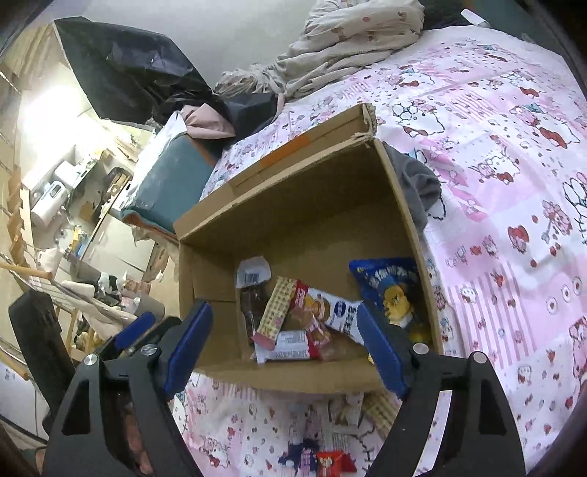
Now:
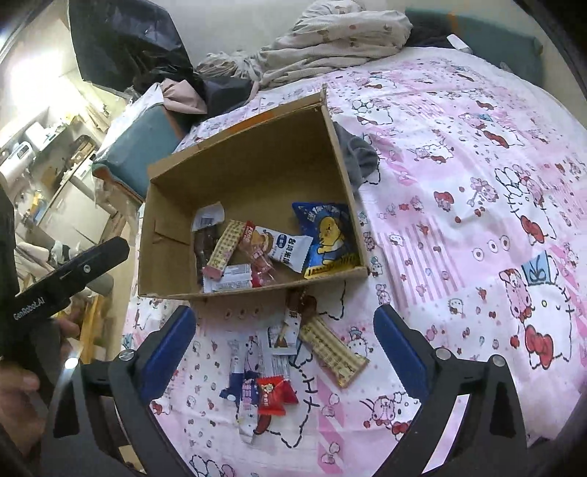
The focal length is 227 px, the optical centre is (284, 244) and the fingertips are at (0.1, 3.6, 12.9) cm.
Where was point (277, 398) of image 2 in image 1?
[336, 470]
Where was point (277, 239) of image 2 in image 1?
[335, 306]
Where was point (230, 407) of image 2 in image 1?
[289, 469]
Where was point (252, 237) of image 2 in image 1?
[306, 303]
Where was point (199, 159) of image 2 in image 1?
[232, 212]
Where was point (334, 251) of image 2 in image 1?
[403, 328]
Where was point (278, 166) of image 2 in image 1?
[326, 211]
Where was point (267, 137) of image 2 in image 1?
[310, 178]
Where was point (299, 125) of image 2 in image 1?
[348, 163]
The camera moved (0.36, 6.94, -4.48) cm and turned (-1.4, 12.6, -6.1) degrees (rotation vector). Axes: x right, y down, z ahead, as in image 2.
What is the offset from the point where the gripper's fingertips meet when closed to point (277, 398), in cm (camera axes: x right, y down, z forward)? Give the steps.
Same point in image 1: (336, 470)
Lens distortion: too large to triangulate
Depth ≈ 18.6 cm
Right of the camera ≈ -0.6 cm
Down from the camera ≈ 15.3 cm
Offset = (right, down, depth) − fingertips = (-0.6, 15.3, 18.6) − (0.1, 3.6, 12.9) = (-0.7, 11.7, 5.7) cm
Is that point where the fingertips would close? no
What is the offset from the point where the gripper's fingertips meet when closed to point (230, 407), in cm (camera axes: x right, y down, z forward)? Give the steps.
Same point in image 1: (289, 469)
Lens distortion: too large to triangulate
Depth ≈ 21.4 cm
Right of the camera ≈ -6.4 cm
Down from the camera ≈ 19.5 cm
Offset = (right, down, depth) − fingertips = (-6.4, 19.5, 21.4) − (0.1, 3.6, 12.9) = (-6.5, 15.9, 8.5) cm
Is that point where the fingertips would close? no
